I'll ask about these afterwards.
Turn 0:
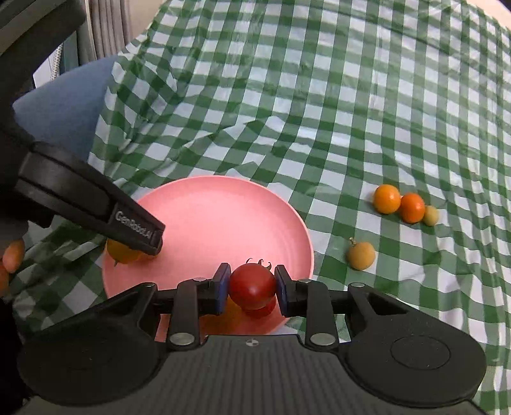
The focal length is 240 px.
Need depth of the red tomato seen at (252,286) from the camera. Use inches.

about 4.7 inches

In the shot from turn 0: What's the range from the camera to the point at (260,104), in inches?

about 16.8 inches

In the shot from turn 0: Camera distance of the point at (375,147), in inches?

about 14.5 inches

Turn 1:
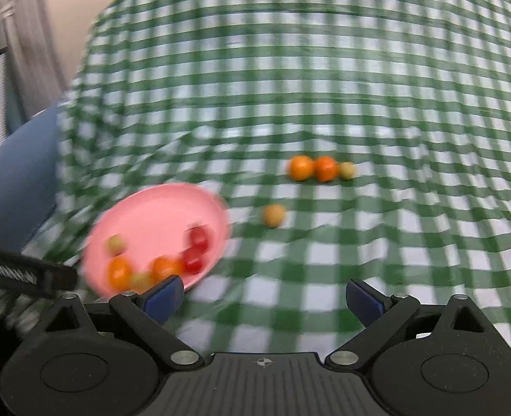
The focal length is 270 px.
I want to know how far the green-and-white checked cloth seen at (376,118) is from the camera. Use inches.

about 19.1 inches

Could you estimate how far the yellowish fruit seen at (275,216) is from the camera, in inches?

about 13.1 inches

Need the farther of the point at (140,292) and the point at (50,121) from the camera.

the point at (50,121)

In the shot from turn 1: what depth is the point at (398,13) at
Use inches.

about 17.4 inches

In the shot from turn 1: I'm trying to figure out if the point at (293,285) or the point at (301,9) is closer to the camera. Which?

the point at (293,285)

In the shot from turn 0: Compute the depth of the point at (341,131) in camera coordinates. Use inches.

about 15.6 inches

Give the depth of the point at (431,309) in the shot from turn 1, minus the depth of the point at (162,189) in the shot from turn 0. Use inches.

-7.2 inches

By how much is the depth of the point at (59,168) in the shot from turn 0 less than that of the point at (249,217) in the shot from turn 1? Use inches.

11.6 inches

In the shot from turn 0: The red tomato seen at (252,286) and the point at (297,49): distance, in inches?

about 18.7 inches

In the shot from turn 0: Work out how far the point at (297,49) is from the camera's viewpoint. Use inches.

about 15.7 inches

